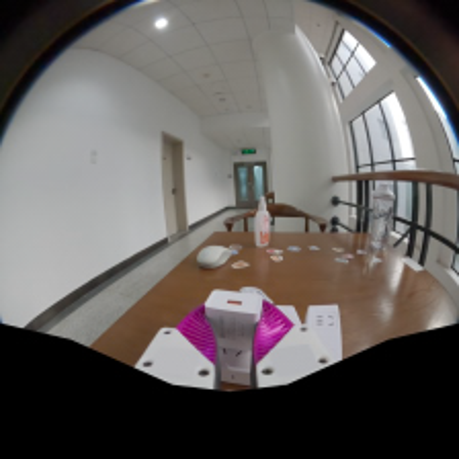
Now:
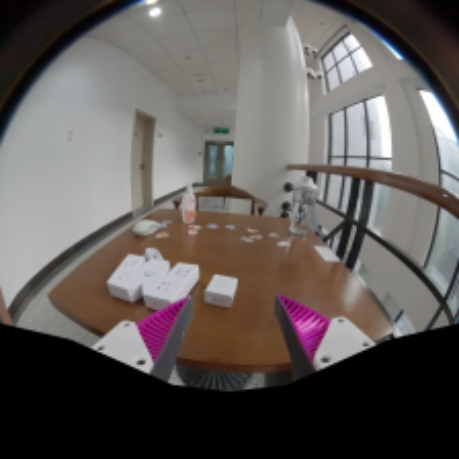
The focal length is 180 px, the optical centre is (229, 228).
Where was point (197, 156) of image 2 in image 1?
[227, 179]
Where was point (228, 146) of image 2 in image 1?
[257, 167]
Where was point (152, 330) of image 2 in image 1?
on the gripper
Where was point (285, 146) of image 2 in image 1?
[327, 157]
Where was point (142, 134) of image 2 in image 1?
[171, 158]
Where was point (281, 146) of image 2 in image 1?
[323, 158]
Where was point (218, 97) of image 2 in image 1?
[241, 116]
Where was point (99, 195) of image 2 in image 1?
[131, 221]
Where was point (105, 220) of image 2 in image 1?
[139, 246]
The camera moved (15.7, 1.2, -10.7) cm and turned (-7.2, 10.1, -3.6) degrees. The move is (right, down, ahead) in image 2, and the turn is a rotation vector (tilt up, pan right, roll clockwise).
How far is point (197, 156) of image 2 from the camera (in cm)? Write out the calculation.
Same point in image 1: (227, 179)
Lens distortion: too large to triangulate
Depth ≈ 740.1 cm
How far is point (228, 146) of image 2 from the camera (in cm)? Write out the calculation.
Same point in image 1: (257, 167)
Lens distortion: too large to triangulate
Depth ≈ 703.9 cm
